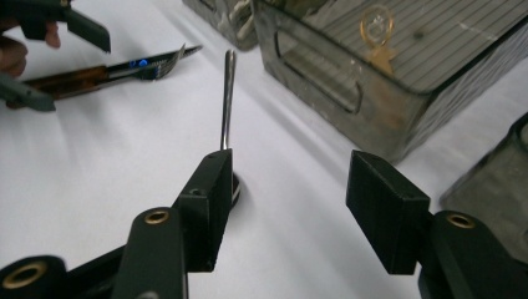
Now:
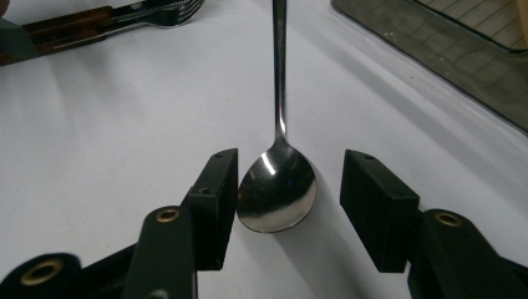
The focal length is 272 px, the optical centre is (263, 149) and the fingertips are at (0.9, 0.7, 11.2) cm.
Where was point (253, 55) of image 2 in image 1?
[209, 105]
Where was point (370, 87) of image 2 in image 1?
[285, 128]
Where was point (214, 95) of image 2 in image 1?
[180, 133]
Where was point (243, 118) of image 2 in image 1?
[200, 150]
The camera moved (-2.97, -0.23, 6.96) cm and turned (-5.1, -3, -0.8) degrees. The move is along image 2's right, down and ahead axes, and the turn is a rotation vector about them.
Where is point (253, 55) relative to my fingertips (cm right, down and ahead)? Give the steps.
In image 1: (209, 105)
Lens distortion: small
Corrected for the turn = (209, 105) rotated by (5.1, 3, 0.8) degrees = (224, 80)
Shift in x = 224 − 253 = -29 px
Pixels from centre = 224 − 263 = -39 px
Depth = (focal length × move right − pixels from centre × move ahead) ÷ shift = (272 × (-2.97) − (-39) × 6.96) ÷ (-29) = (-807.84 − (-271.44)) ÷ (-29) = -536.4 ÷ (-29) = 18.5 cm
Right of the camera = (x − centre x) × depth ÷ focal length = (253 − 263) × 18.5 ÷ 272 = -0.7 cm
Down from the camera = (y − centre y) × depth ÷ focal length = (55 − 149) × 18.5 ÷ 272 = -6.4 cm
From the fingertips = (right, down, depth) − fingertips = (-0.7, -6.4, 18.5) − (0.9, 0.7, 11.2) = (-1.6, -7.1, 7.3) cm
If I closed now, would that point be between the fingertips? no
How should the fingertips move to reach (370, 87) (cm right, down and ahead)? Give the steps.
In image 1: (285, 128)
Lens distortion: small
Corrected for the turn = (285, 128) rotated by (5.1, 3, 0.8) degrees = (300, 104)
Shift in x = 300 − 370 = -70 px
Pixels from centre = 300 − 263 = 37 px
Depth = (focal length × move right − pixels from centre × move ahead) ÷ shift = (272 × (-2.97) − 37 × 6.96) ÷ (-70) = (-807.84 − 257.52) ÷ (-70) = -1065.36 ÷ (-70) = 15.2 cm
Right of the camera = (x − centre x) × depth ÷ focal length = (370 − 263) × 15.2 ÷ 272 = 6.0 cm
Down from the camera = (y − centre y) × depth ÷ focal length = (87 − 149) × 15.2 ÷ 272 = -3.5 cm
From the fingertips = (right, down, depth) − fingertips = (6.0, -3.5, 15.2) − (0.9, 0.7, 11.2) = (5.1, -4.2, 4.0) cm
If I closed now, would that point be between the fingertips? no
